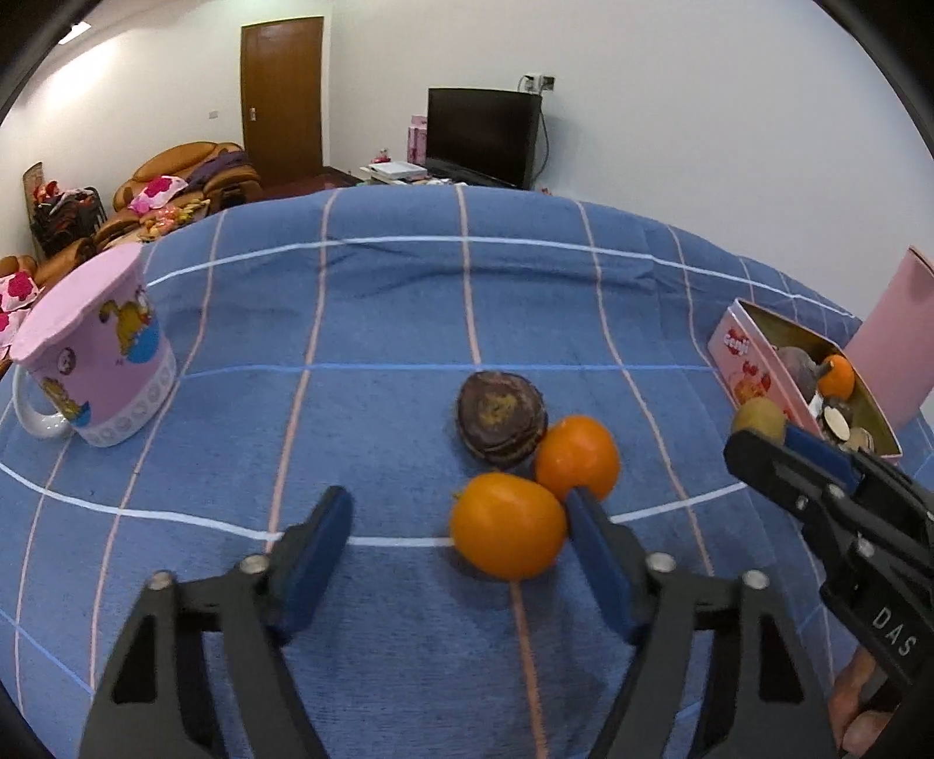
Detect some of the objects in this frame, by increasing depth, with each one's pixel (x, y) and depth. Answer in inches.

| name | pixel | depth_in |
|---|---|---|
| orange fruit | [509, 527] | 4.1 |
| orange fruit | [578, 451] | 5.0 |
| dark brown round object | [501, 418] | 5.6 |
| black television | [488, 137] | 50.4 |

